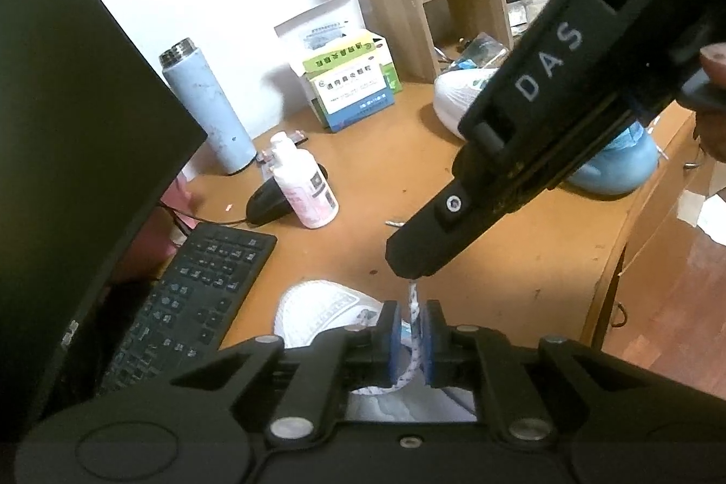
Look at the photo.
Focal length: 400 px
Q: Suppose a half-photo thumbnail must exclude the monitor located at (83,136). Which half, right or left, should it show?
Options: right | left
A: right
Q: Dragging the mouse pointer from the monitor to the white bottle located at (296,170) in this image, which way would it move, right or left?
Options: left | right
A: right
